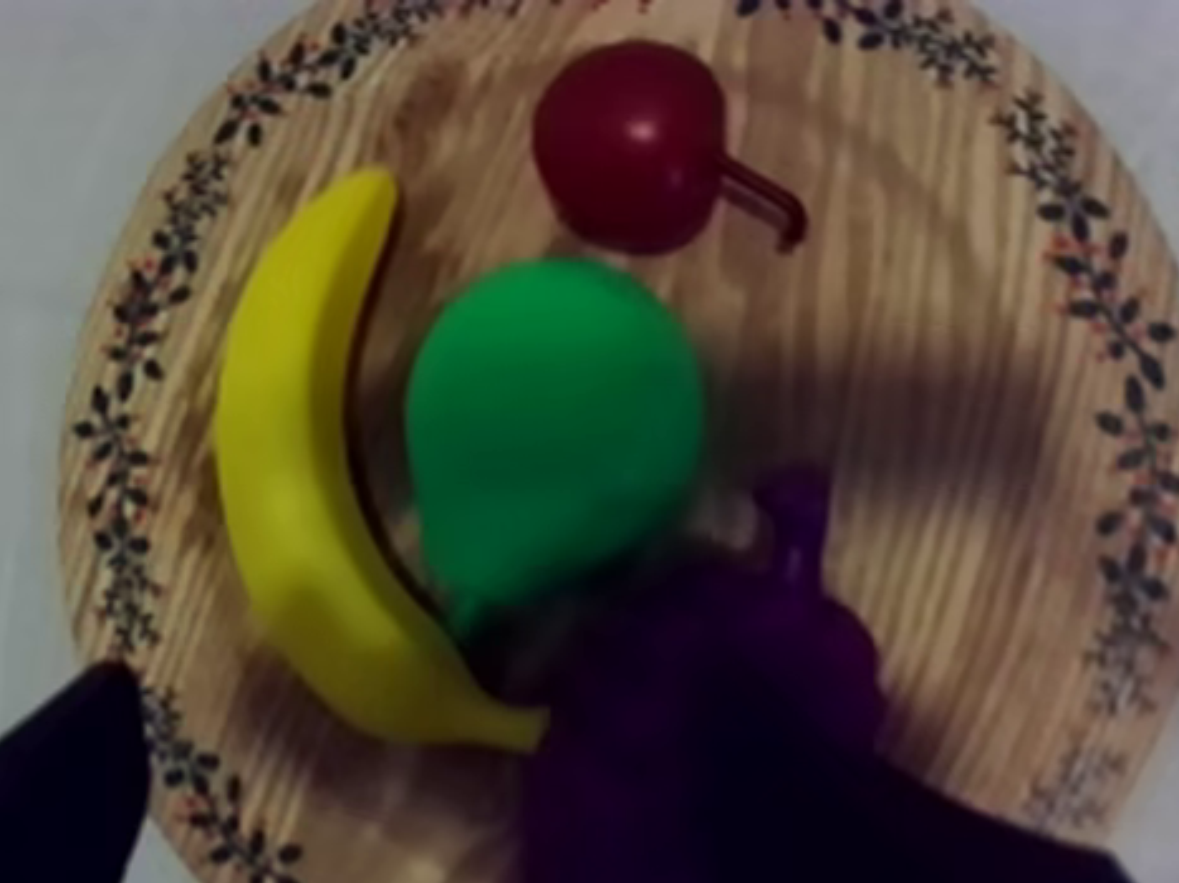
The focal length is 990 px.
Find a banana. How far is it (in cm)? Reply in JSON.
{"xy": [349, 626], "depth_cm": 22.7}
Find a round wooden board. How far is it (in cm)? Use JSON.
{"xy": [955, 354], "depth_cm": 21.3}
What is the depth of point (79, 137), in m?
0.31
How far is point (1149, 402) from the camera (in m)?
0.19
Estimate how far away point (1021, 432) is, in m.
0.20
